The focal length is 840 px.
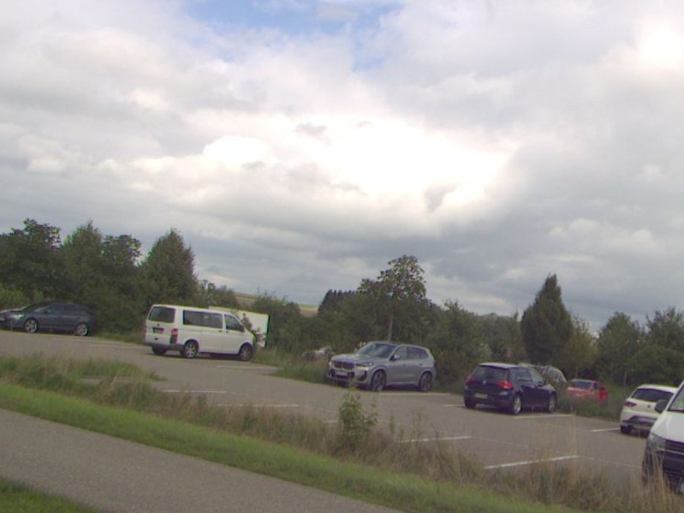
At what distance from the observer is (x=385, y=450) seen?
503 inches

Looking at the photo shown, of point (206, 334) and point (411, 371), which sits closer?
point (411, 371)

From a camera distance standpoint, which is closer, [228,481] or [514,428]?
[228,481]

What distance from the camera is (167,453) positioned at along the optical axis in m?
10.9

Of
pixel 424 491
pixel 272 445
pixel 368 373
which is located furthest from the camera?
pixel 368 373

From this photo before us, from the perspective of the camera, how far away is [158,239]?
6331 cm

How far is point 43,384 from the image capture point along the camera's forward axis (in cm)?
1833

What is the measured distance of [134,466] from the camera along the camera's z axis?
9950 mm

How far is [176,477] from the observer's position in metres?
9.48

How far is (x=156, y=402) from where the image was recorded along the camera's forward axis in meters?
16.2

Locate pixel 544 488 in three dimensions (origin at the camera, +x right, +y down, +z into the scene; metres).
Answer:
(2.72, 3.01, 10.96)

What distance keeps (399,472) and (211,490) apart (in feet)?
12.5

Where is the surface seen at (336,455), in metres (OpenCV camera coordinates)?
(-0.08, 2.96, 13.09)

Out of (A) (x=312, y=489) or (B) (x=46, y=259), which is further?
(B) (x=46, y=259)

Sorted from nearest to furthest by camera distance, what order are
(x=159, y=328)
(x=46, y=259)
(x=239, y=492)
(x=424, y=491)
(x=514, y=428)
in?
(x=239, y=492)
(x=424, y=491)
(x=514, y=428)
(x=159, y=328)
(x=46, y=259)

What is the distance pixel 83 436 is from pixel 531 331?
35033mm

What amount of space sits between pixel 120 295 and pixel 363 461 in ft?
114

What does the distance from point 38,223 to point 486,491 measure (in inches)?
1517

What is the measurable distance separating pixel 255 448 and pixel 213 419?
12.0 feet

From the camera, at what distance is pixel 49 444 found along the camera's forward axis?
1083 cm

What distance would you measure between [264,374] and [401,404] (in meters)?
7.36

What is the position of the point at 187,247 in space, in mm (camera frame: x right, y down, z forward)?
(-10767, -422, 64337)

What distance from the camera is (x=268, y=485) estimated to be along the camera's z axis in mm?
9477
